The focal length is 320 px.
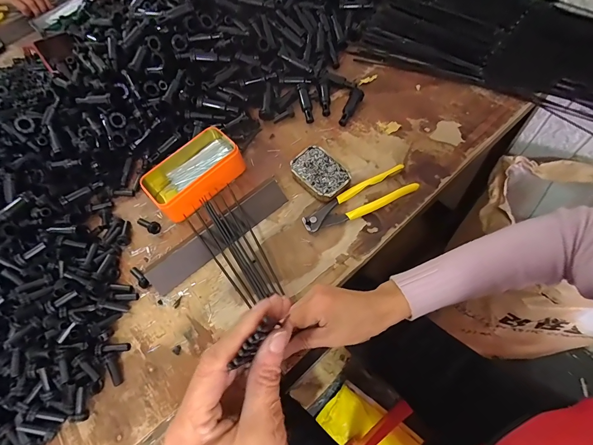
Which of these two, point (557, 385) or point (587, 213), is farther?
point (557, 385)

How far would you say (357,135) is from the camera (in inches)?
20.28

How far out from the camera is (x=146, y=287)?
1.446 feet

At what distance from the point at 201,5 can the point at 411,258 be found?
0.955 metres

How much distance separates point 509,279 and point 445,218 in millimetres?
725

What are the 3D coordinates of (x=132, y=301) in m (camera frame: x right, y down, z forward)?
(-0.222, 0.106, 0.437)

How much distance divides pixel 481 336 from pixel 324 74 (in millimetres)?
695

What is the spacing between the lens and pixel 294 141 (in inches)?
20.76

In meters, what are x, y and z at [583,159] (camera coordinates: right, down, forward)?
(0.544, -0.120, 0.612)

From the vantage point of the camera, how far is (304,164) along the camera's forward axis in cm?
48.1

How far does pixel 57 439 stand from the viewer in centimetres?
37.4

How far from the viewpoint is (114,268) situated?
0.454 m

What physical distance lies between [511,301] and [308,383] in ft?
2.181

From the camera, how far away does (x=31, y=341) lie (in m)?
0.393

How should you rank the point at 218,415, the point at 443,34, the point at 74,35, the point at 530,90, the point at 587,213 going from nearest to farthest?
the point at 218,415
the point at 587,213
the point at 530,90
the point at 443,34
the point at 74,35

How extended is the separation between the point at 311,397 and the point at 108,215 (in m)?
0.820

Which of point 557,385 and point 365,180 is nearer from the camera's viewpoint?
point 365,180

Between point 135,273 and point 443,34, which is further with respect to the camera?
point 443,34

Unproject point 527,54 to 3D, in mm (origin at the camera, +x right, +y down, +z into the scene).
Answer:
(349, -254, 487)

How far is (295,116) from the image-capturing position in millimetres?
554

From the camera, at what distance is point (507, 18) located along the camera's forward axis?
1.637 ft

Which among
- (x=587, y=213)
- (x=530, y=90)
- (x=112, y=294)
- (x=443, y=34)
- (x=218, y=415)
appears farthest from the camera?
(x=443, y=34)

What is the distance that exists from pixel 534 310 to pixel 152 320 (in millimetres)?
643
